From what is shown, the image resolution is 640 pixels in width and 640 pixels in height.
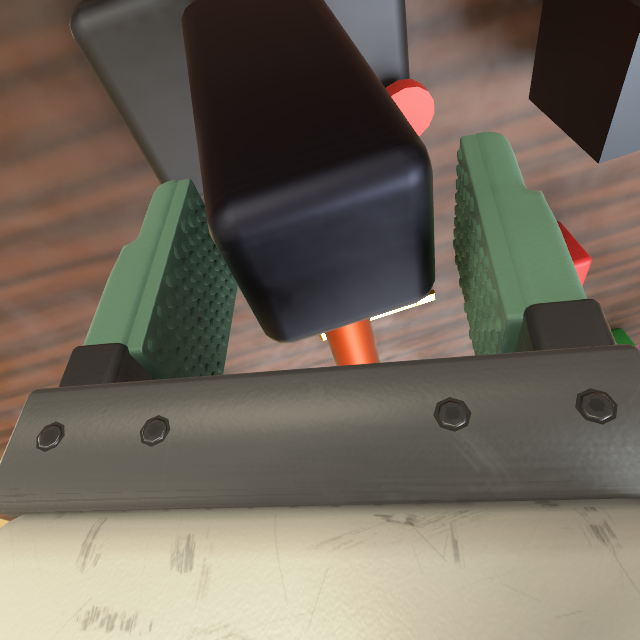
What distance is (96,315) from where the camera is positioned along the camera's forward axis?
0.315 ft

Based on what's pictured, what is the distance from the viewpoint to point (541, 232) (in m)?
0.09

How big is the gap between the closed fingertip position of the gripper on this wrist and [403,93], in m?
0.10

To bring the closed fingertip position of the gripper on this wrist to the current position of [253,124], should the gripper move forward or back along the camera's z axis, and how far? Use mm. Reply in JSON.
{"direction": "back", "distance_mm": 41}

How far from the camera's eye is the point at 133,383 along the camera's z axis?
0.249 ft

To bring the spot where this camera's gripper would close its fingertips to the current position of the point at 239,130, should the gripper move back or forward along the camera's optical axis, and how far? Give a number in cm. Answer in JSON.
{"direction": "back", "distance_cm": 4.1}

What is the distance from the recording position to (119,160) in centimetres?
25.7

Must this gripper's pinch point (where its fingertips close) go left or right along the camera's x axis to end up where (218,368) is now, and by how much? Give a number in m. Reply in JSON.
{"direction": "left", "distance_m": 0.030}

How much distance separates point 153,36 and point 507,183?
15.2cm

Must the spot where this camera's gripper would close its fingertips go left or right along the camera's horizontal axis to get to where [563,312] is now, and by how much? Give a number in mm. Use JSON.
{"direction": "right", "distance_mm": 35}

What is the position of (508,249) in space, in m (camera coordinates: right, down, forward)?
(0.035, -0.013, 0.085)

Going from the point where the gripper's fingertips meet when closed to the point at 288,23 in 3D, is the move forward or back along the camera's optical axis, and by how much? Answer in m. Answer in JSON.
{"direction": "back", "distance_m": 0.018}

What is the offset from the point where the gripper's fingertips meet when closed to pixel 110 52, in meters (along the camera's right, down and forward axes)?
(-0.083, -0.073, 0.048)

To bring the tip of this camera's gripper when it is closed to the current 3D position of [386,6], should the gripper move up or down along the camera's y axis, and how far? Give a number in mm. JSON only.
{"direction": "up", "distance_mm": 97}

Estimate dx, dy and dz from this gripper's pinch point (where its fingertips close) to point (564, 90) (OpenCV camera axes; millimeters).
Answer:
(105, -73, 79)

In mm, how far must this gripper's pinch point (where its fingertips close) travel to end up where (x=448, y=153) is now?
209

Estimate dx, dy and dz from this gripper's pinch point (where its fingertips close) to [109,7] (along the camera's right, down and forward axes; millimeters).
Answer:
(-80, -84, 40)

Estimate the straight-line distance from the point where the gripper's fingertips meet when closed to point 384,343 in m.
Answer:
0.34

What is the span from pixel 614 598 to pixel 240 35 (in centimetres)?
12.6
